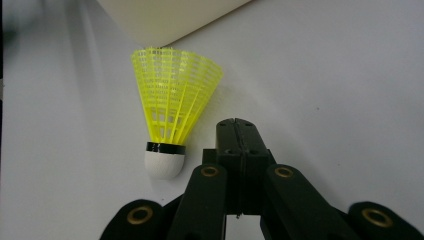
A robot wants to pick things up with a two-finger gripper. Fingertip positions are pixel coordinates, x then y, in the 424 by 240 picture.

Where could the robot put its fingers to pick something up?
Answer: [[127, 88], [224, 97]]

